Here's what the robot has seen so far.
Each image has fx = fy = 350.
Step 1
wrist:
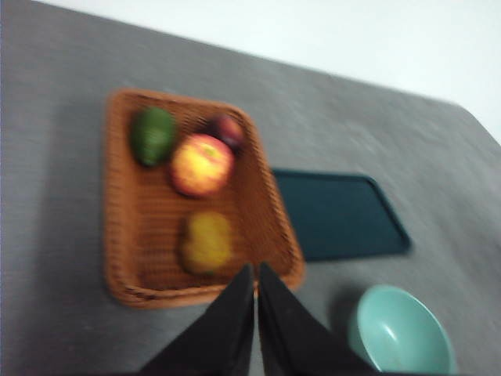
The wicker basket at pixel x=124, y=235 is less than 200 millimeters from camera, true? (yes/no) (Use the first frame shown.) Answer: No.
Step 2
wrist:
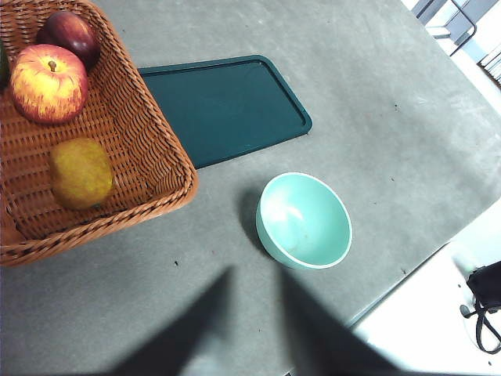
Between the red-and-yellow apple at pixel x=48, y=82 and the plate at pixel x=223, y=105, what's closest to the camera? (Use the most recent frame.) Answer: red-and-yellow apple
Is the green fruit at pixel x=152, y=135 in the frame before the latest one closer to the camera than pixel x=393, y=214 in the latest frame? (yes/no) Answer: Yes.
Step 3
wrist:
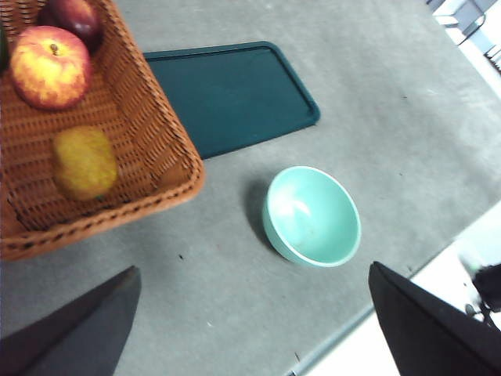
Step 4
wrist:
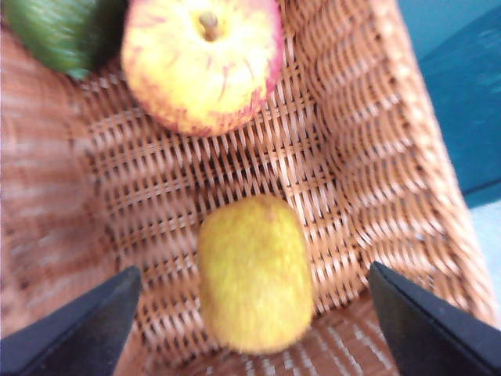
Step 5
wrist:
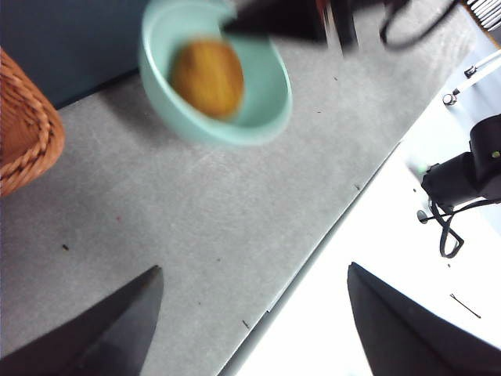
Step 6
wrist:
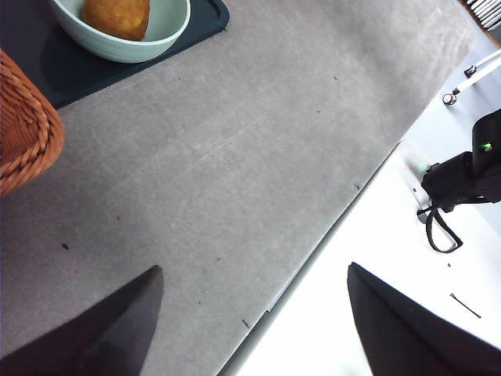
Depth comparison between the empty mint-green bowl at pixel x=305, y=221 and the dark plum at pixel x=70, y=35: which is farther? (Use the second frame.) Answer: empty mint-green bowl
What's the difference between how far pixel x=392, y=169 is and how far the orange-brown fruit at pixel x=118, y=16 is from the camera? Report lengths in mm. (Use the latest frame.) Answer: 173
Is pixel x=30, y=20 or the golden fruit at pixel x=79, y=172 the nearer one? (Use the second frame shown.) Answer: golden fruit at pixel x=79, y=172
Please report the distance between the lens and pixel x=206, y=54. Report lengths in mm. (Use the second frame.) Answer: 559
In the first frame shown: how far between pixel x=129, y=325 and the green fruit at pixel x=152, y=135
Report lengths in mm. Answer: 211
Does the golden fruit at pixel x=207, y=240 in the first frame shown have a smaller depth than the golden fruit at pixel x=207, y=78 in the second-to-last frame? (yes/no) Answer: No.
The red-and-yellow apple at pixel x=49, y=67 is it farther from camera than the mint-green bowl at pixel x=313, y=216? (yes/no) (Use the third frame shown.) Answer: No.
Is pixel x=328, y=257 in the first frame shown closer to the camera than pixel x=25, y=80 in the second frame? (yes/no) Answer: No.
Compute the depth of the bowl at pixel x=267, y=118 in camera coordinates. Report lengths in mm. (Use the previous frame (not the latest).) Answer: 318
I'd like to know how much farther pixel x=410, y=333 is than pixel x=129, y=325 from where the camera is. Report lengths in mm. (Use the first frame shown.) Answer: 96
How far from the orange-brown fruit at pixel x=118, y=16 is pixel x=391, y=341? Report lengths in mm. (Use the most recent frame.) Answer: 325
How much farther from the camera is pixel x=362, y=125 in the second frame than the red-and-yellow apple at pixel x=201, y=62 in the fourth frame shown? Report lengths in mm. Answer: 499
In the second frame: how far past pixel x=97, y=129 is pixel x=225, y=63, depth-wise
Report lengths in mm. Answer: 153
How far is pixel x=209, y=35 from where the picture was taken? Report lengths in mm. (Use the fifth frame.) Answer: 314
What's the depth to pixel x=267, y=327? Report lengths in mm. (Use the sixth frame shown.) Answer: 320
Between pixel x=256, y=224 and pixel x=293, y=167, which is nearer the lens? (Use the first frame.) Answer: pixel x=256, y=224
